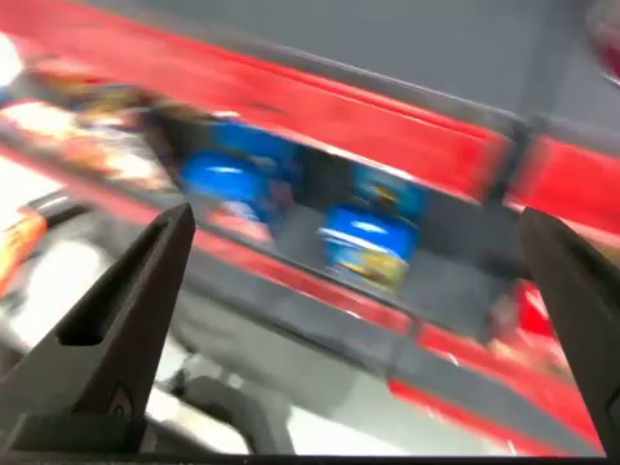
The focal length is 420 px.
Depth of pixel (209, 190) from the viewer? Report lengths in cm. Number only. 52.7
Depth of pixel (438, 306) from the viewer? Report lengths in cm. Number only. 54.1
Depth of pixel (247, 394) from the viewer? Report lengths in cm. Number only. 105.5
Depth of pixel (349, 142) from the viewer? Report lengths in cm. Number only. 23.1
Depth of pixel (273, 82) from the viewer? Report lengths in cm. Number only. 23.2
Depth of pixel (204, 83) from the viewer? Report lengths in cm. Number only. 25.3
